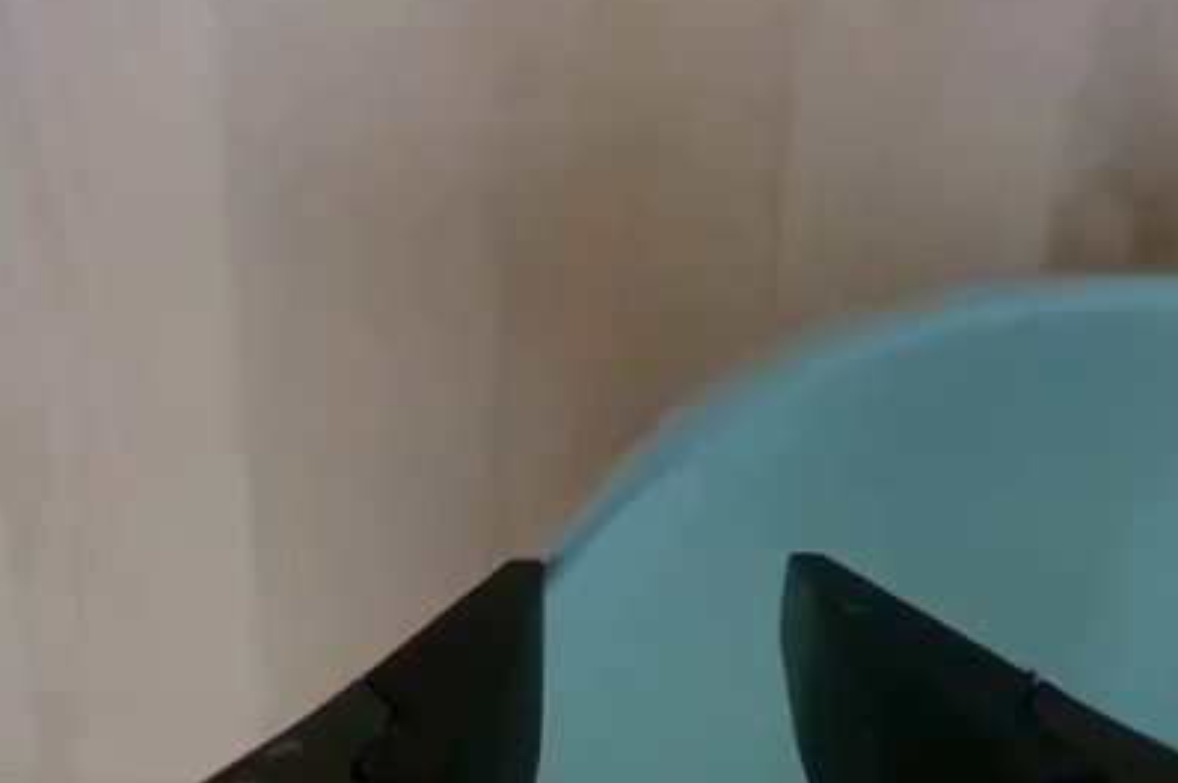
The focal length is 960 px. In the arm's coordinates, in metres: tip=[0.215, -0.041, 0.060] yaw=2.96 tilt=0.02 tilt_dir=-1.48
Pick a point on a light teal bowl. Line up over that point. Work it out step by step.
Light teal bowl: at (1167, 476)
Where the gripper would land: (650, 527)
Error right in the picture ≈ 0.076 m
Error up in the picture ≈ 0.001 m
Picture right, in the arm's axes = (cos(yaw), sin(yaw)) = (cos(2.96), sin(2.96)) = (-0.984, 0.181)
Picture up, in the arm's axes = (-sin(yaw), cos(yaw)) = (-0.181, -0.984)
Move = error right × picture right + error up × picture up = 0.076 × (-0.984, 0.181) + 0.001 × (-0.181, -0.984) = (-0.075, 0.013) m
New position = tip + move = (0.215, -0.041) + (-0.075, 0.013) = (0.140, -0.028) m
Length of the move = √((-0.075)² + 0.013²) = 0.076 m
Lined up before moving (within 0.02 m)? 0.076 ≥ 0.02, so no
